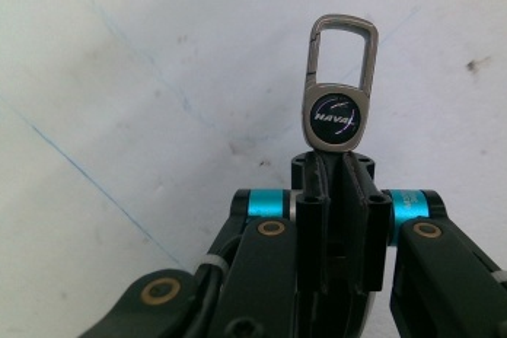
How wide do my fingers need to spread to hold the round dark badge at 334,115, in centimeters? 1.4 centimeters.
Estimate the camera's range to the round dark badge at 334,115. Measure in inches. 3.6 inches.
